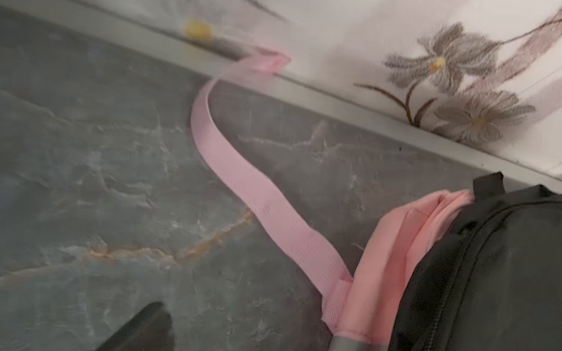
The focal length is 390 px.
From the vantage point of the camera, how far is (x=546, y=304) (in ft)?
0.713

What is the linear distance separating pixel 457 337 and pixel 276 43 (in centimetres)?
24.3

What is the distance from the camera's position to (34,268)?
0.826ft

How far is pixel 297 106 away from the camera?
1.104 feet

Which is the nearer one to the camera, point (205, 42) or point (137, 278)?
point (137, 278)

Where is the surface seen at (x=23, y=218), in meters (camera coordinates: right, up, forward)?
(-0.126, -0.017, 0.254)

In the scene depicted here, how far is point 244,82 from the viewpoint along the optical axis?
322 millimetres

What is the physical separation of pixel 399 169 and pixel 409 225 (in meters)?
0.094

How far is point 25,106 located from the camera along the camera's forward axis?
0.266m

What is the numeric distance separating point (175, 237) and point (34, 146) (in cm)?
8.8

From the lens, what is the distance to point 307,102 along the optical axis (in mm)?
342

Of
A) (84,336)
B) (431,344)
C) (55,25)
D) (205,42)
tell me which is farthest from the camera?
(205,42)

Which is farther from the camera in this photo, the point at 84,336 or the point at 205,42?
the point at 205,42

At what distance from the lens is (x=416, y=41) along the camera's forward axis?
0.972 ft

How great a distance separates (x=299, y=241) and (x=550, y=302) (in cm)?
17.0

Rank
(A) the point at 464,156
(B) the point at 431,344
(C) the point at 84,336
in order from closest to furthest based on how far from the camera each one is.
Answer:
(B) the point at 431,344 < (C) the point at 84,336 < (A) the point at 464,156

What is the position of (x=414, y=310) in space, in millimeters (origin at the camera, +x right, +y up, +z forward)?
(70, -66, 206)

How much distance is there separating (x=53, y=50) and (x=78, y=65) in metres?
0.015

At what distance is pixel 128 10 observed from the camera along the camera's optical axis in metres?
0.314

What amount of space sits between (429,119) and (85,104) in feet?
0.953

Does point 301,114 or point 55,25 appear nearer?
point 55,25

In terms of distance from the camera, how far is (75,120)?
0.896 ft

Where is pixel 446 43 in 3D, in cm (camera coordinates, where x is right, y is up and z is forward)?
(13.6, 10.1, 29.3)
